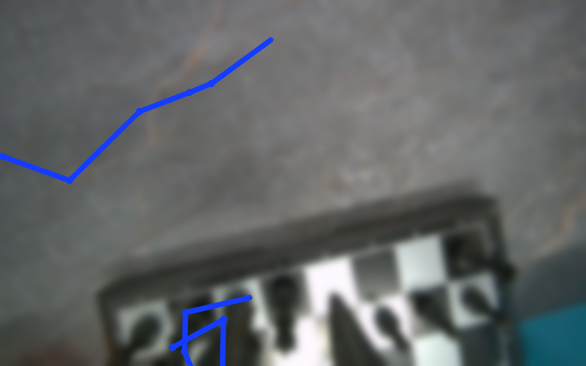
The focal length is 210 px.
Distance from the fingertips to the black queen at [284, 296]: 3.9 centimetres.
